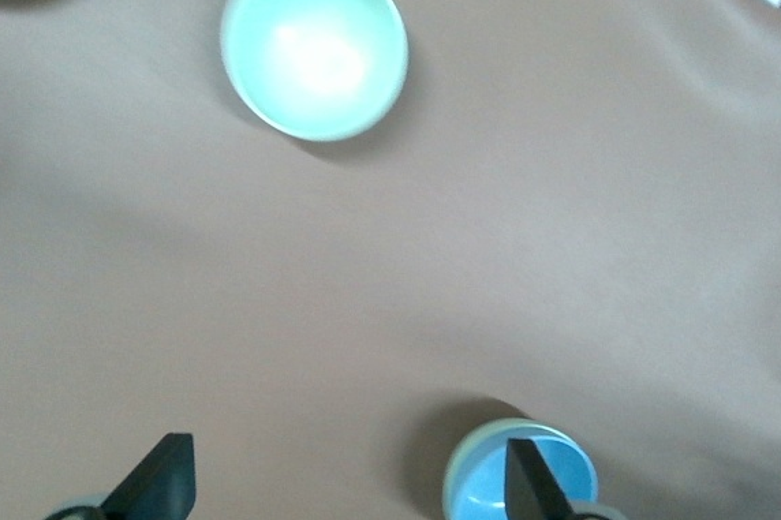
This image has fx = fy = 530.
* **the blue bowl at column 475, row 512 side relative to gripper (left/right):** Right.
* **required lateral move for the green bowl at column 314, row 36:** Left.
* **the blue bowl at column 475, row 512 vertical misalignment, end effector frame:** 17.7 centimetres down.
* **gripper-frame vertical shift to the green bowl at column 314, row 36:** 22.9 centimetres up.
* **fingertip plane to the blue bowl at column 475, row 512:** 28.0 centimetres.
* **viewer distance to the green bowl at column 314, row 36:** 43.8 centimetres.
